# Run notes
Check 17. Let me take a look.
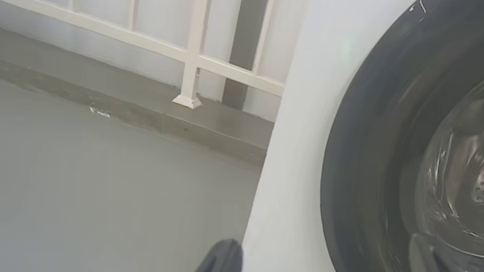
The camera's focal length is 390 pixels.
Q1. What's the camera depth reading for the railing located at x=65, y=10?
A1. about 1.31m

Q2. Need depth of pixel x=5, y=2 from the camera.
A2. about 1.43m

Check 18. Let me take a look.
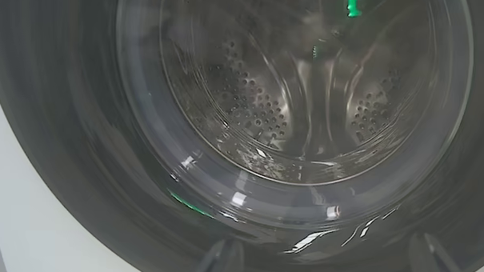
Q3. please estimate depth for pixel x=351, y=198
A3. about 0.39m

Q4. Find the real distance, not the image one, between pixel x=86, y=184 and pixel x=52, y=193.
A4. about 0.04m

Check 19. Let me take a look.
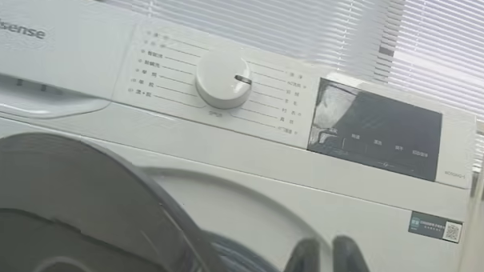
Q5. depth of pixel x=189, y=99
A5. about 0.42m

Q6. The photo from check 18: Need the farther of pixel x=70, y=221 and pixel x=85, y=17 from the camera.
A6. pixel x=70, y=221

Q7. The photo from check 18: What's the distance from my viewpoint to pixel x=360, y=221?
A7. about 0.38m

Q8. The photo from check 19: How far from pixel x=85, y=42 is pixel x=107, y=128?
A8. about 0.08m

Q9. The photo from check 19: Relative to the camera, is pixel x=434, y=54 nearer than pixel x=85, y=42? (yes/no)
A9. no

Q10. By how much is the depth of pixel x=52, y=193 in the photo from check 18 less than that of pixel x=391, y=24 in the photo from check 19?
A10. 0.96m

